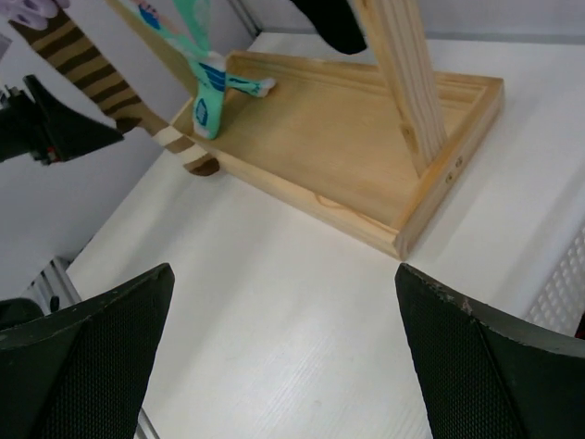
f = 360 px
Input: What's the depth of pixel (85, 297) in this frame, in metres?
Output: 0.679
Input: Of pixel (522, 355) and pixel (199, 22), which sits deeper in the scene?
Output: pixel (199, 22)
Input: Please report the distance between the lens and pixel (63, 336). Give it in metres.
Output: 0.077
